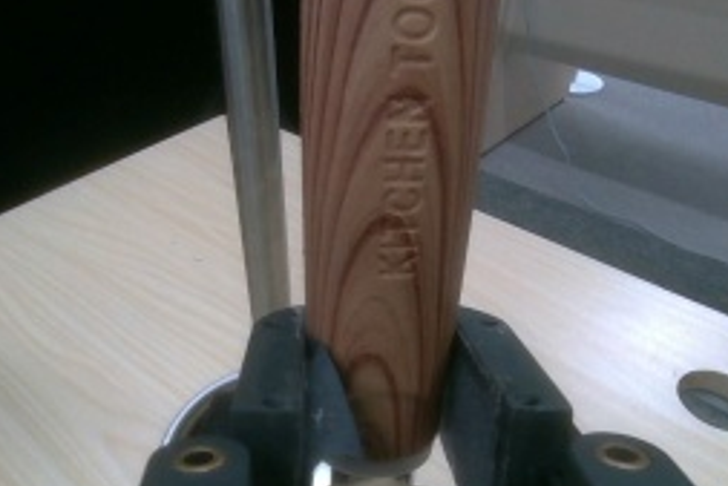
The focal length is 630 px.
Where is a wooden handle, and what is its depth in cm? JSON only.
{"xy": [398, 24], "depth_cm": 7.4}
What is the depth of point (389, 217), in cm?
8.3
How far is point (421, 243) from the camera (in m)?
0.084
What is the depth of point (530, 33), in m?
1.591
